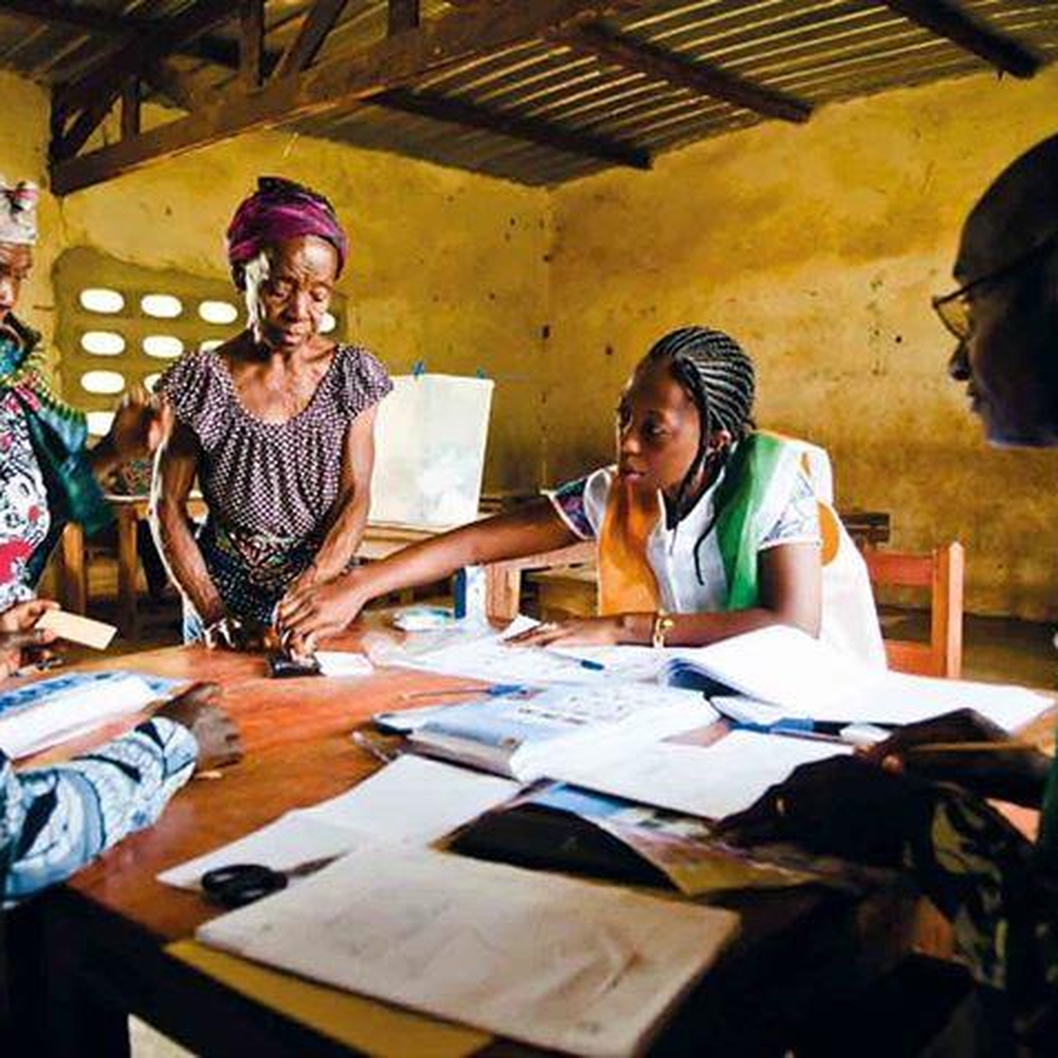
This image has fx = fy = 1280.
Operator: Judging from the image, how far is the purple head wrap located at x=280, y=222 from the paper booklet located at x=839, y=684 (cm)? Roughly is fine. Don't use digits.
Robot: one hundred eight centimetres
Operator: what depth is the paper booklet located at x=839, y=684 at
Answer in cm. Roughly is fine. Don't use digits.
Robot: one hundred fifty-four centimetres
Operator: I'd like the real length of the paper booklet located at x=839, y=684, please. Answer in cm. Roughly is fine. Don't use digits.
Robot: forty-four centimetres
